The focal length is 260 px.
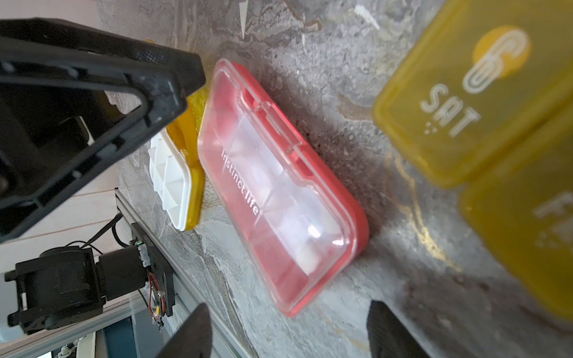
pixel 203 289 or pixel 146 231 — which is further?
pixel 146 231

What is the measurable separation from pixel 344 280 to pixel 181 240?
230 millimetres

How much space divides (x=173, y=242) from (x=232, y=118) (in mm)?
237

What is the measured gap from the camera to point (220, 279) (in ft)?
0.761

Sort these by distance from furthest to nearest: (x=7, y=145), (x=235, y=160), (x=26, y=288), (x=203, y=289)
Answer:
1. (x=26, y=288)
2. (x=203, y=289)
3. (x=235, y=160)
4. (x=7, y=145)

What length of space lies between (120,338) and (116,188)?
359mm

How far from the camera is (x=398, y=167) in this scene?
0.305 ft

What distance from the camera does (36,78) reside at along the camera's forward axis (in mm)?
85

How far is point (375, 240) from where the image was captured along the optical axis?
0.345ft

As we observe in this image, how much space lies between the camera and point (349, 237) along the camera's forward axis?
3.62 inches

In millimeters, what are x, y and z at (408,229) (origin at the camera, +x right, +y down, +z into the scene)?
(44, 17, 94)

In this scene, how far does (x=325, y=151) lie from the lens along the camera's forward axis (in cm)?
11.8

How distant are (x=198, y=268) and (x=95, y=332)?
2.007ft

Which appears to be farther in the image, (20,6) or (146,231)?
(20,6)

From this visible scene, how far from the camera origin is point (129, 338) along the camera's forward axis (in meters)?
0.698

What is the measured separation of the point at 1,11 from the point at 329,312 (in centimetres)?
71.3

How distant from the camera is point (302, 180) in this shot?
0.103m

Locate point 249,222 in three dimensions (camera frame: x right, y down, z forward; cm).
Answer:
(-1.9, 2.1, 13.7)

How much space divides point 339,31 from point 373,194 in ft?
0.204

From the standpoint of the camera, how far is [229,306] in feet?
0.746

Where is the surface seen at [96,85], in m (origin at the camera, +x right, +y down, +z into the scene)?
(-0.065, -0.030, 0.091)

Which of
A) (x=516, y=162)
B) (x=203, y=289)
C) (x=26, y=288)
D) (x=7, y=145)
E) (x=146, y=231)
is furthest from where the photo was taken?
(x=146, y=231)
